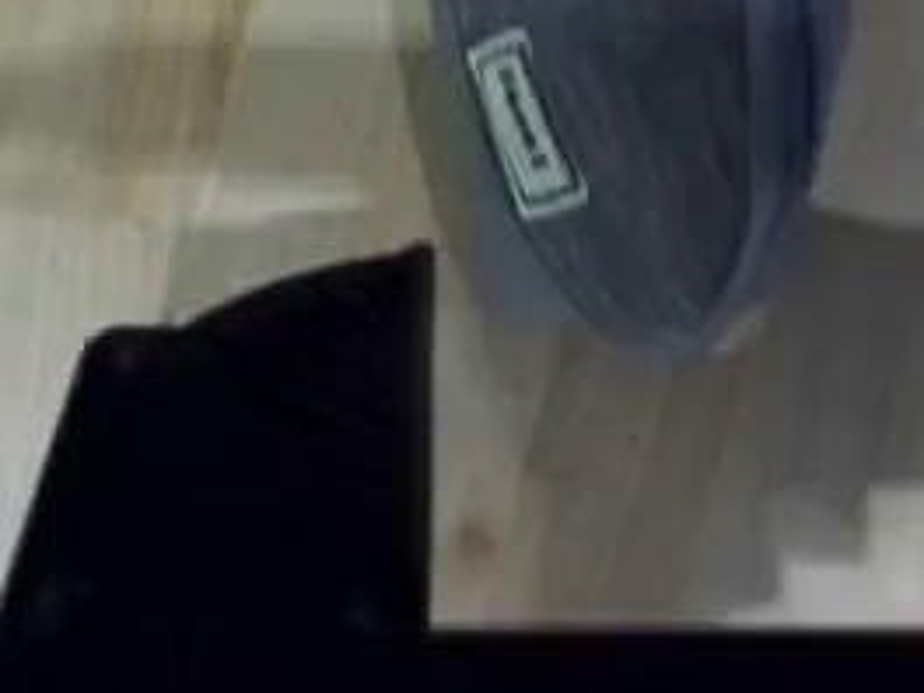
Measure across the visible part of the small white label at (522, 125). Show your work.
Real span ~ 3.8 cm
Opposite edges: (490, 41), (556, 211)
Span in the image = sqrt((556 - 490)**2 + (211 - 41)**2) = 182 px
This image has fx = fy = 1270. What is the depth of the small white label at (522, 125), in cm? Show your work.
Distance = focal length * real span / span in the image = 1270 * 3.8 / 182 = 26.5 cm
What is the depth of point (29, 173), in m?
0.299
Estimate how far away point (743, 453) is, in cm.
30.6
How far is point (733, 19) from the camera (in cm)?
22.7
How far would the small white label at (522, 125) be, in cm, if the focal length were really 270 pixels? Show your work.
Distance = focal length * real span / span in the image = 270 * 3.8 / 182 = 5.6 cm
